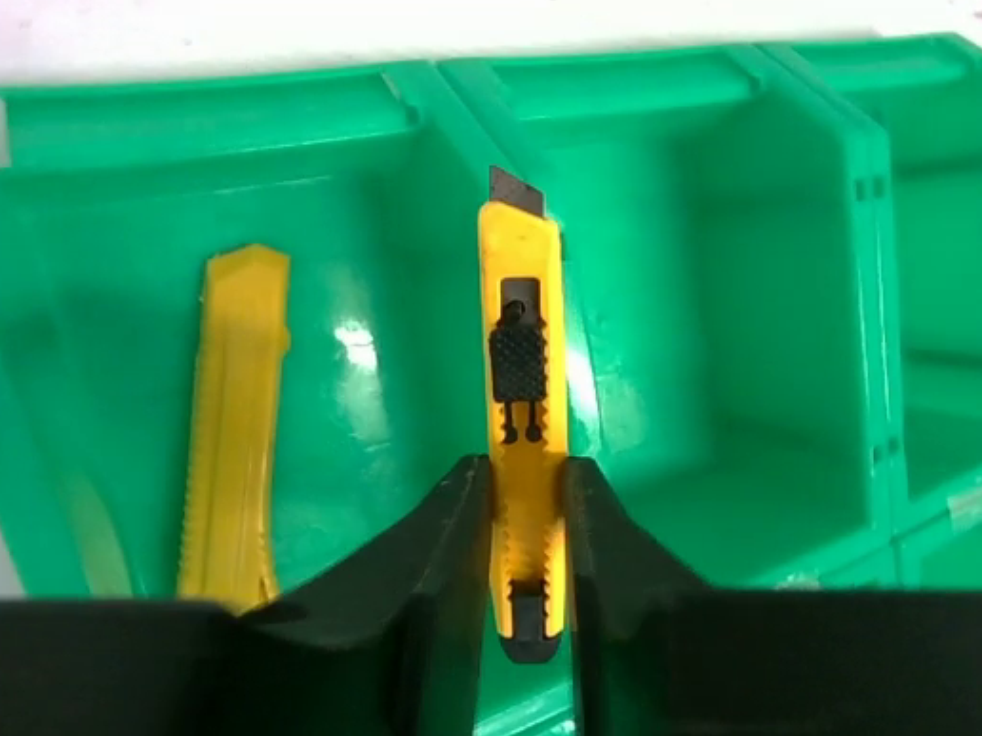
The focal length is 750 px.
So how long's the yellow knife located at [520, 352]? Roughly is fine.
9 cm
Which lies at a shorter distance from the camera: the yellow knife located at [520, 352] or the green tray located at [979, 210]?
the yellow knife
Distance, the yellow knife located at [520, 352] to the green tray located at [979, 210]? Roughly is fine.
26 cm
